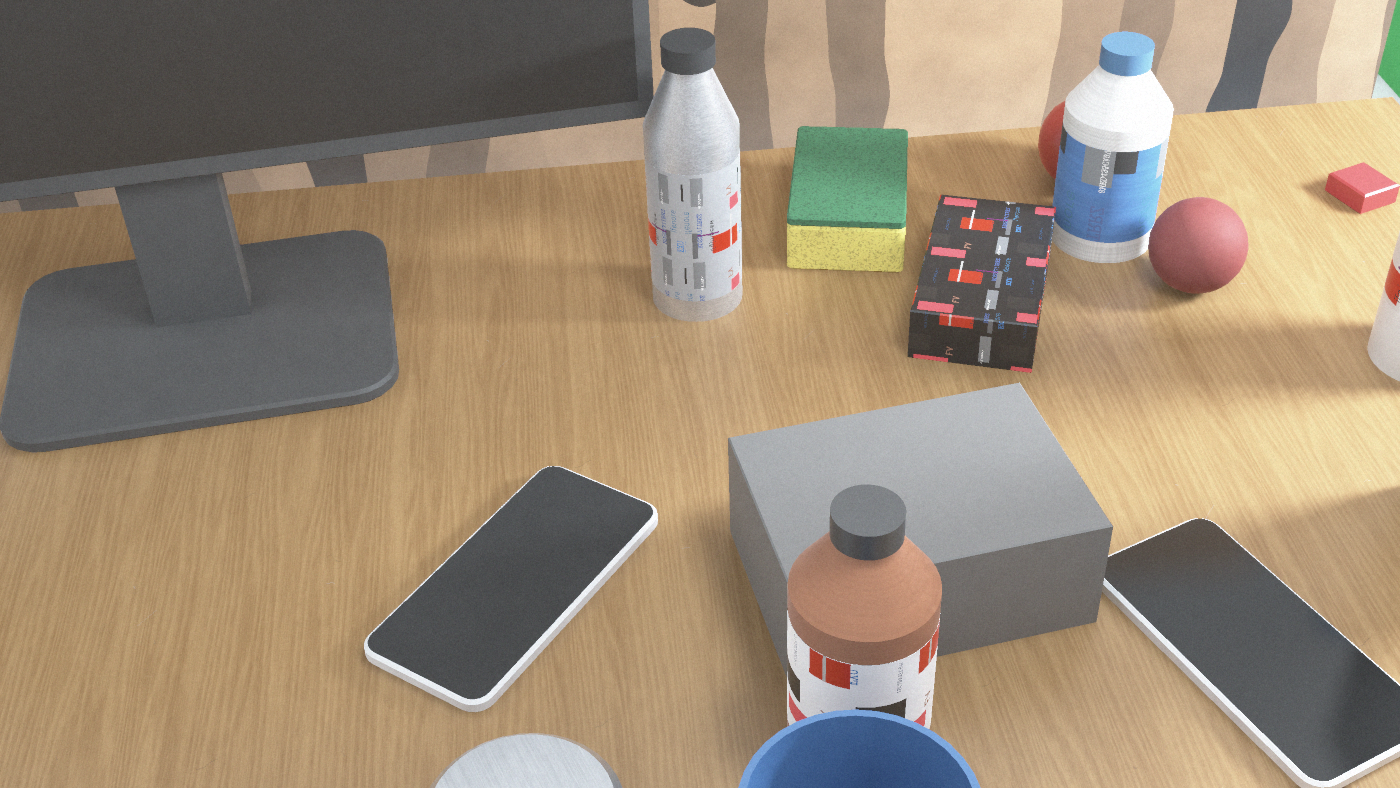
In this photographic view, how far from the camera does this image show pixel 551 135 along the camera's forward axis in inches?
45.62

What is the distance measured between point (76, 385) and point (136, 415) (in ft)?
0.165

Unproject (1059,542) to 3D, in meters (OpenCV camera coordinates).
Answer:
(0.162, 0.067, 0.742)

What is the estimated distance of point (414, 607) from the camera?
0.795 meters

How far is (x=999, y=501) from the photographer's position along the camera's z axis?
758mm

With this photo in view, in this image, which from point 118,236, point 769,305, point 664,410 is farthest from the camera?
point 118,236

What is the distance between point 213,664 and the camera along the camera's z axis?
782mm

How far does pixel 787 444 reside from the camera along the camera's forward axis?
0.793m

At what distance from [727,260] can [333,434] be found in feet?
0.804

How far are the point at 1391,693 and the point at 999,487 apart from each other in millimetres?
194

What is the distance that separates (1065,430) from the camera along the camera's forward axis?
0.893 meters

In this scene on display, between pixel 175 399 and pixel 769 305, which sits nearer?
pixel 175 399

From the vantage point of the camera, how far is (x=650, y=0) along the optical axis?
1103 mm

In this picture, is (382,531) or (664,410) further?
(664,410)

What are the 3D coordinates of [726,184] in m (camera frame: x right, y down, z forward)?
(0.015, -0.118, 0.928)

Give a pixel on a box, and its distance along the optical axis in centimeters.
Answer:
[958,499], 76.0 centimeters

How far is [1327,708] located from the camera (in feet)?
2.396

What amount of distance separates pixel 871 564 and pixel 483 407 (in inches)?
13.30
